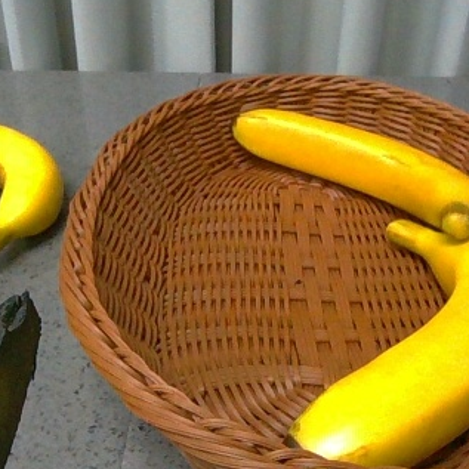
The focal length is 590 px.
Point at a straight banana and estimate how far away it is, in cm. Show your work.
Position in the image: (358, 163)
Edges: (352, 188), (375, 133)
Apparent span = √((375 - 352)² + (188 - 133)²) = 60 px
Real span ≈ 3.9 cm
Distance = focal length · real span / apparent span = 590 · 3.9 / 60 = 38.4 cm
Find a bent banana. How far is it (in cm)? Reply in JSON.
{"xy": [432, 364], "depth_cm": 22.9}
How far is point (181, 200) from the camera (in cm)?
39.0
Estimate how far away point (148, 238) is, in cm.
34.4
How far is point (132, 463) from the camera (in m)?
0.243
